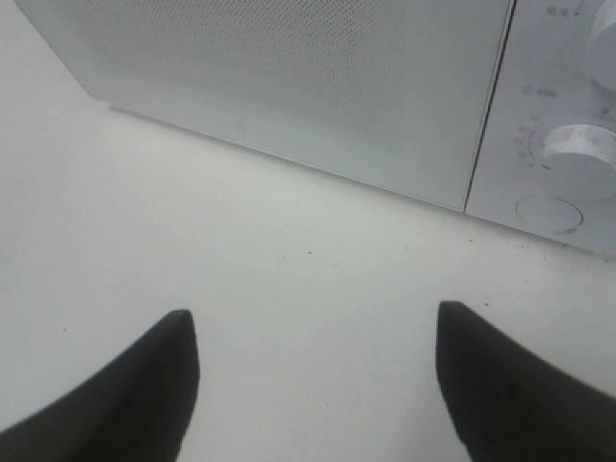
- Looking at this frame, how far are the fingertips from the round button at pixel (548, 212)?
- around 21.2 centimeters
